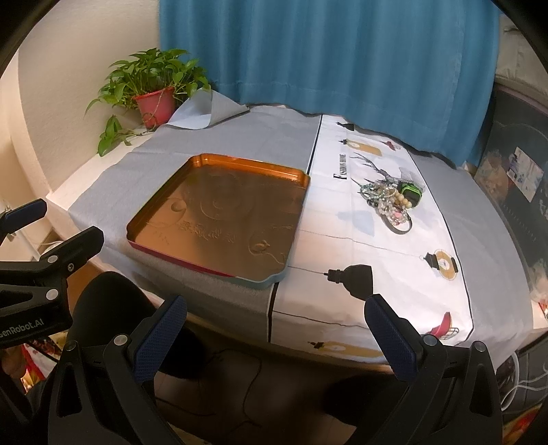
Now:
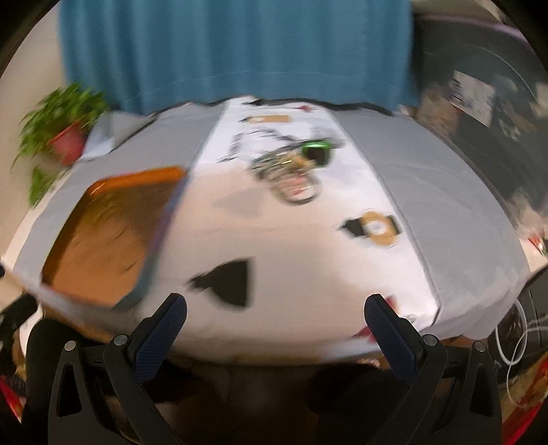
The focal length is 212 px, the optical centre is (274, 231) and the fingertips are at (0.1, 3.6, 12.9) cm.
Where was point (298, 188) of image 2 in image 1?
[398, 220]
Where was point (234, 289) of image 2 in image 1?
[360, 287]
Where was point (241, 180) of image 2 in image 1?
[356, 201]
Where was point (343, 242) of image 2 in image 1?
[424, 269]
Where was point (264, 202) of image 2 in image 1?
[375, 225]
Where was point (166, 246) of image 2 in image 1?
[301, 241]
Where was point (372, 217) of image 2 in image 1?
[441, 255]
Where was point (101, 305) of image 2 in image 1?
[237, 280]
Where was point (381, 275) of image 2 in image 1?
[444, 297]
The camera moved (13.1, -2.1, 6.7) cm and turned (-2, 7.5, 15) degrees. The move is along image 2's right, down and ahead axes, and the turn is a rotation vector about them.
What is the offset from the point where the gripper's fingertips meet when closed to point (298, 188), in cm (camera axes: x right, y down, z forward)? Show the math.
Same point in image 1: (398, 220)
Lens distortion: too large to triangulate
Depth ≈ 30.1 cm
Right of the camera = (x − centre x) × depth / focal length = (298 − 274) × 30.1 / 212 = 3.4 cm
Down from the camera = (y − centre y) × depth / focal length = (188 − 231) × 30.1 / 212 = -6.1 cm
From the fingertips = (right, down, depth) − fingertips = (3.4, -6.1, 30.1) − (0.1, 3.6, 12.9) = (3.3, -9.7, 17.2) cm
Is that point where the fingertips would close? no
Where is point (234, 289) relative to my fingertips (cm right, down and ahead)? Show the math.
Same point in image 1: (360, 287)
Lens distortion: too large to triangulate
Depth ≈ 19.9 cm
Right of the camera ≈ -4.0 cm
Down from the camera ≈ 5.7 cm
From the fingertips = (right, down, depth) − fingertips = (-4.0, 5.7, 19.9) − (0.1, 3.6, 12.9) = (-4.1, 2.1, 7.0) cm
Is that point where the fingertips would close? no
